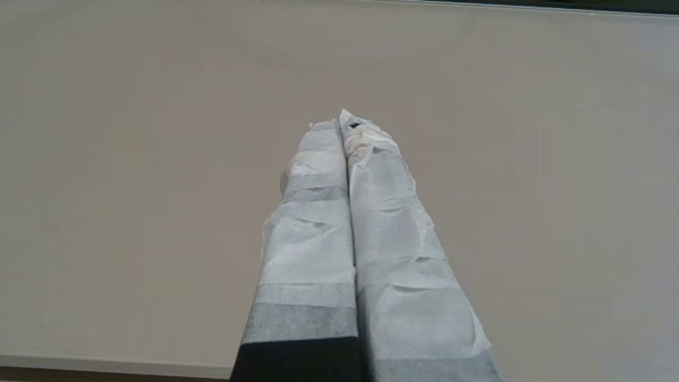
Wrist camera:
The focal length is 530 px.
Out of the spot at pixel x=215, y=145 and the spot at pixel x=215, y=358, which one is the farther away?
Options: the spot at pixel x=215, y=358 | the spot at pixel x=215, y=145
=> the spot at pixel x=215, y=145
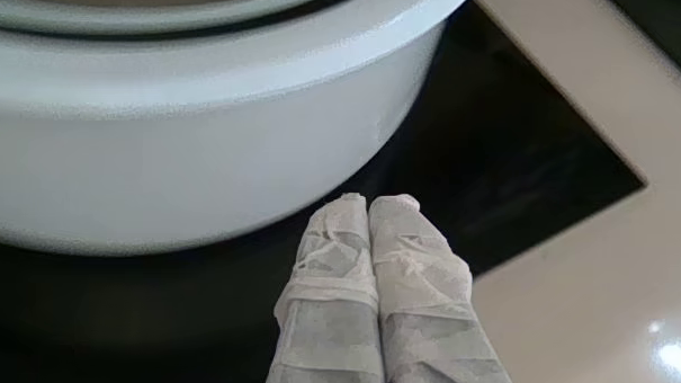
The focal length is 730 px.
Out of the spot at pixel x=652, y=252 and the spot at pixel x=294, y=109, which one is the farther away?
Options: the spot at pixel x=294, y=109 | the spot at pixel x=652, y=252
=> the spot at pixel x=652, y=252
